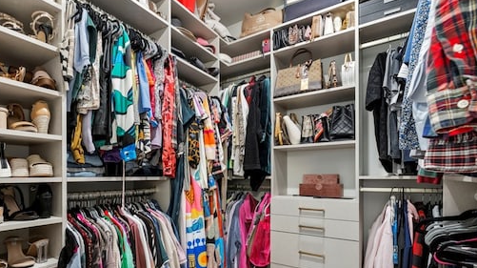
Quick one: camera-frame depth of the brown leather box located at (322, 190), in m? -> About 2.001 m.
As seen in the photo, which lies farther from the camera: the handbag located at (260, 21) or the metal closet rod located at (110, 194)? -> The more distant is the handbag.
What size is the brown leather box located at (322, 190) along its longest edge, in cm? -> About 27.7 cm, I think.
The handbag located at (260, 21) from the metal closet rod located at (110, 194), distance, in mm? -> About 1621 mm.
